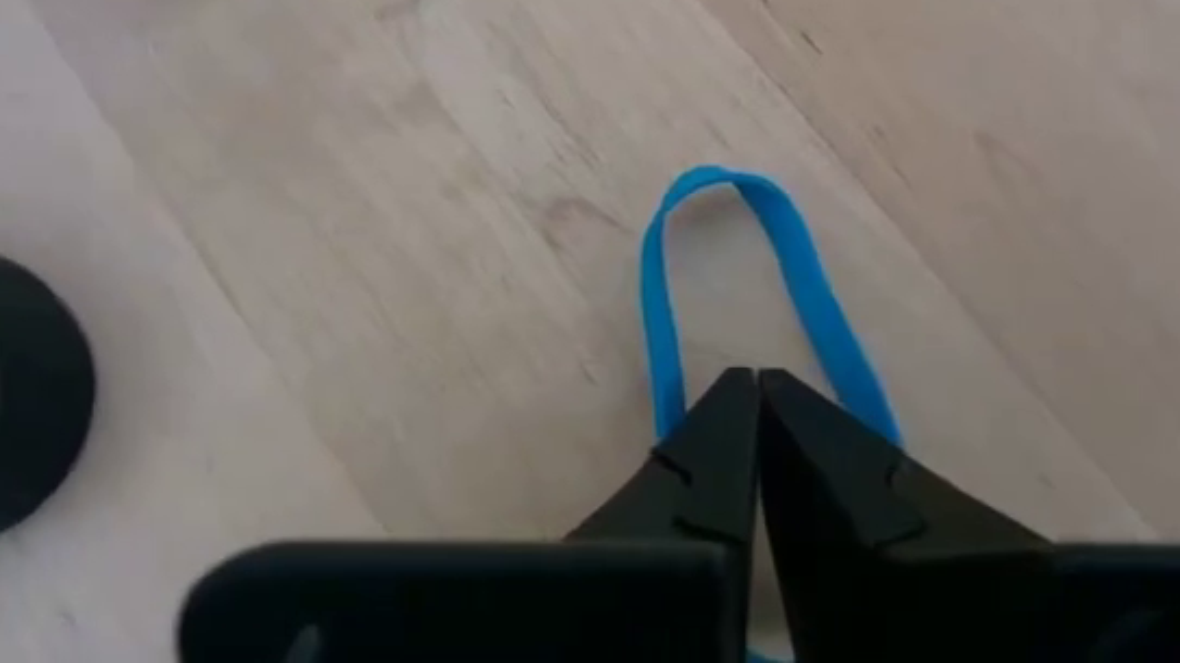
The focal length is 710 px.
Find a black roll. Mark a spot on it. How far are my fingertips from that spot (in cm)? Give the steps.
Where the fingertips would meet: pixel (750, 397), depth ≈ 10.9 cm
Black roll: pixel (27, 392), depth ≈ 9.3 cm
Forward = object depth − fingertip depth = 9.3 − 10.9 = -1.6 cm
Right of the fingertips ≈ -9.8 cm
Down from the fingertips ≈ -0.3 cm
Straight-line distance = √(forward² + right² + down²) = √((-1.6)² + (-9.8)² + (-0.3)²) = 9.9 cm
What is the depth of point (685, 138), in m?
0.10
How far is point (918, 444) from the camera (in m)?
0.09
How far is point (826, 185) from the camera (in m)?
0.10
